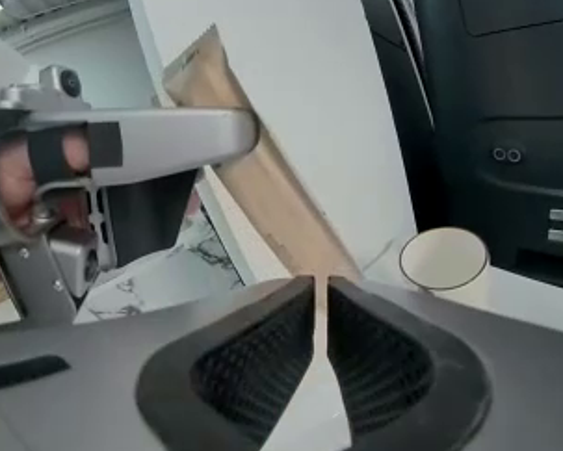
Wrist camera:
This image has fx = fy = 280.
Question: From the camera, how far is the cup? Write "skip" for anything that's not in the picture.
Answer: 224 mm from the camera.

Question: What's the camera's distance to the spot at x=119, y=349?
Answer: I'd say 61 mm.

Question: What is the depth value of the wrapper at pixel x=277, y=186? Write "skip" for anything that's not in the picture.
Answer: 148 mm.

